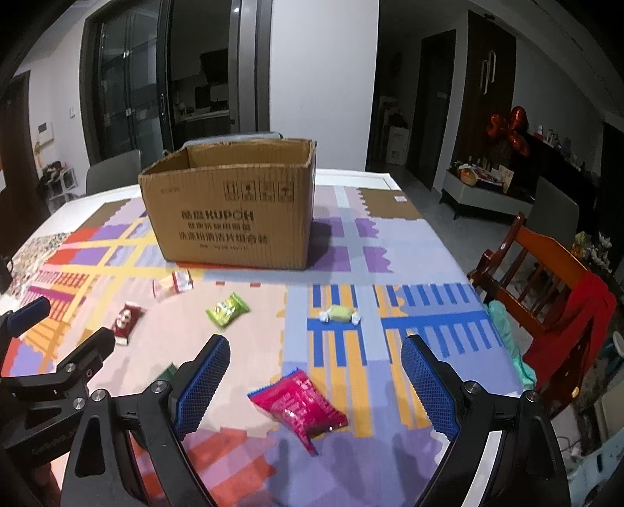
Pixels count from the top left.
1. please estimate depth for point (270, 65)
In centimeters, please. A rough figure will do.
That's 97 cm.
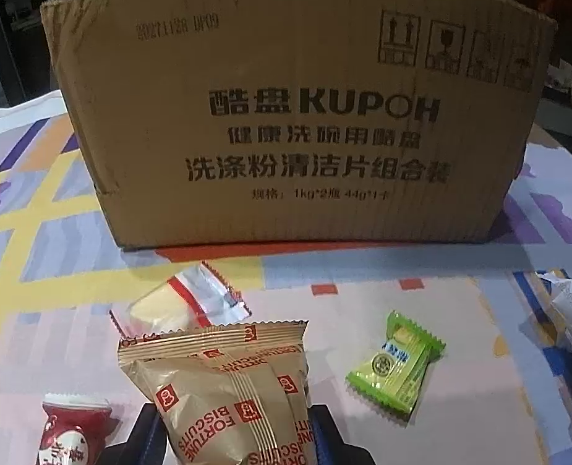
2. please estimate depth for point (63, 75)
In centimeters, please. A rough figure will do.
That's 14 cm.
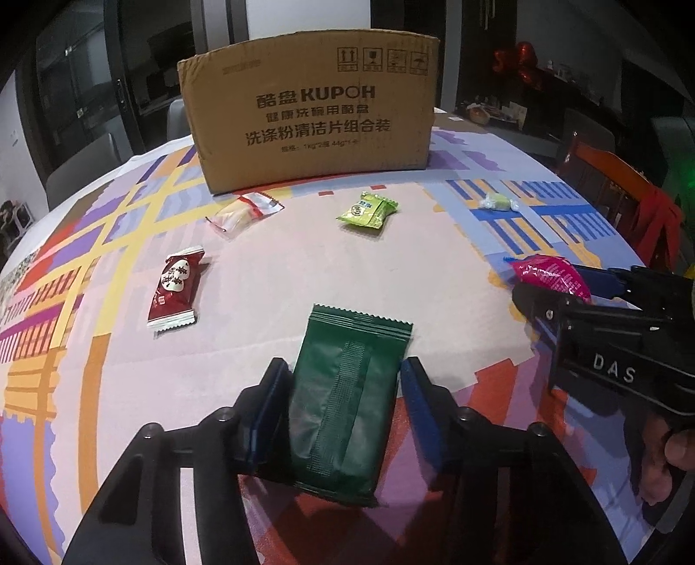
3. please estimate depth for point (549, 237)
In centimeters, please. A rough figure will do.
That's 19 cm.
